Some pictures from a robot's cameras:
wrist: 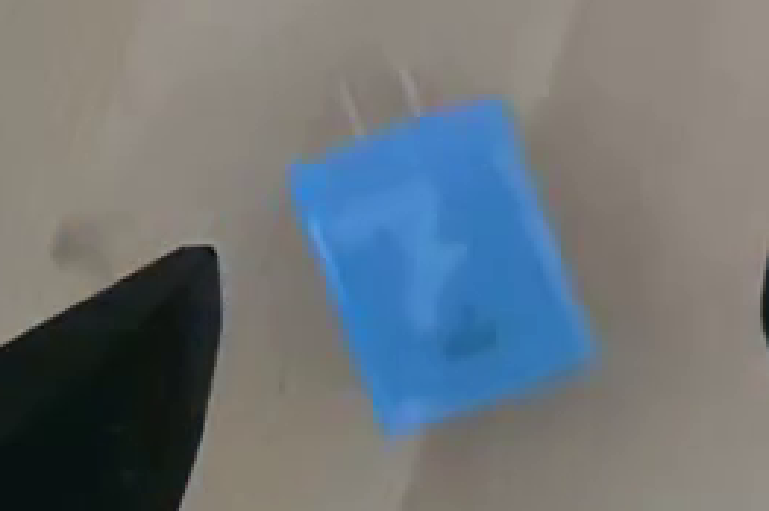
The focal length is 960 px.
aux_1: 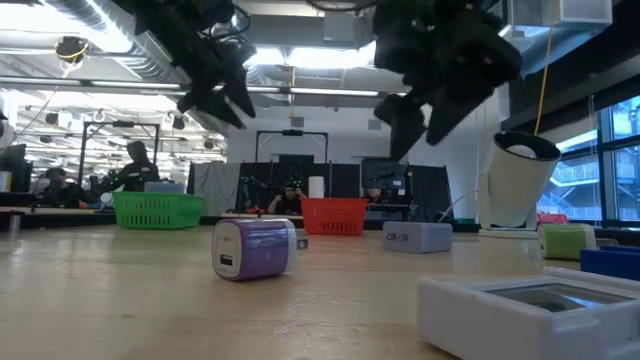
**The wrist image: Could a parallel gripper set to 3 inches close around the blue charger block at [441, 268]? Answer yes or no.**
yes

